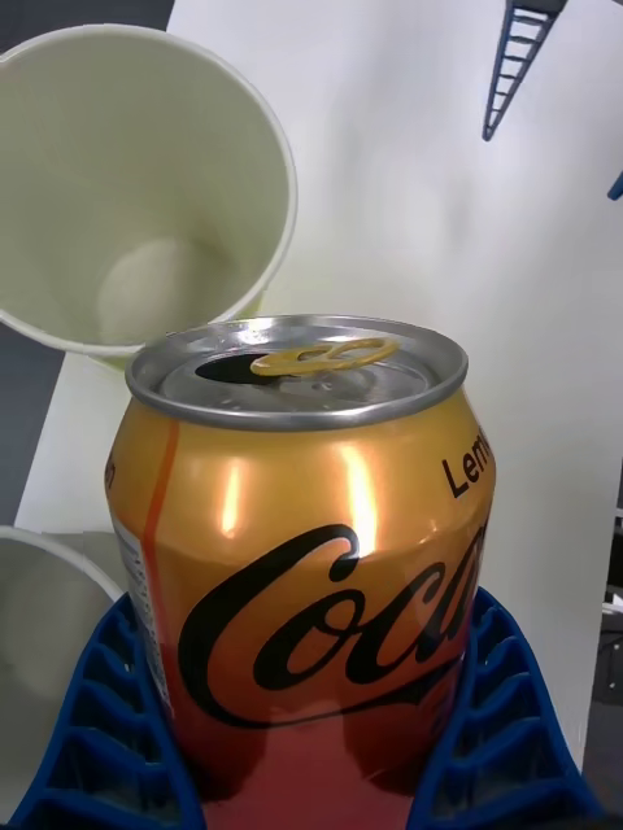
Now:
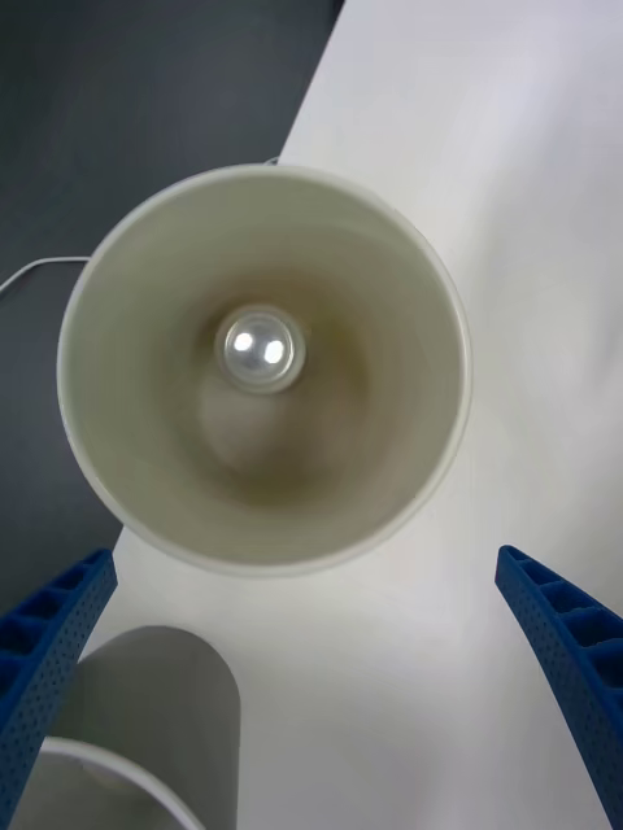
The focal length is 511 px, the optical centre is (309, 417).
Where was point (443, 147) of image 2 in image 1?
[294, 82]
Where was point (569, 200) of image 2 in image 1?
[408, 118]
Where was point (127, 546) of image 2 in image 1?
[45, 464]
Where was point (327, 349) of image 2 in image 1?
[209, 250]
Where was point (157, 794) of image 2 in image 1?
[65, 560]
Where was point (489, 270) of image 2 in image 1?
[350, 182]
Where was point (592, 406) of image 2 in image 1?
[456, 289]
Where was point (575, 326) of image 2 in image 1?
[431, 222]
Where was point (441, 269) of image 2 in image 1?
[261, 101]
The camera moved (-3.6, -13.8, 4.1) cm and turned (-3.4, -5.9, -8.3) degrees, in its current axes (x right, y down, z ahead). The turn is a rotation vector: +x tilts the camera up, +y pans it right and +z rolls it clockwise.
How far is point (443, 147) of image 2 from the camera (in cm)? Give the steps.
Match in image 1: (294, 82)
Lens distortion: small
With the camera's turn undone = (294, 82) rotated by (3.4, 5.9, 8.3) degrees = (400, 40)
Disparity in y = 40 - 147 = -107 px
Pixels from centre = 40 - 417 = -377 px
Depth = (focal length * move down - pixels from centre * move ahead) / disparity = (511 * (-13.8) - (-377) * 4.1) / (-107) = (-7051.8 - (-1545.7)) / (-107) = -5506.1 / (-107) = 51.5 cm
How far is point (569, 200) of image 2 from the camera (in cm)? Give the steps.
Match in image 1: (408, 118)
Lens distortion: small
With the camera's turn undone = (408, 118) rotated by (3.4, 5.9, 8.3) degrees = (517, 89)
Disparity in y = 89 - 200 = -111 px
Pixels from centre = 89 - 417 = -328 px
Depth = (focal length * move down - pixels from centre * move ahead) / disparity = (511 * (-13.8) - (-328) * 4.1) / (-111) = (-7051.8 - (-1344.8)) / (-111) = -5707 / (-111) = 51.4 cm
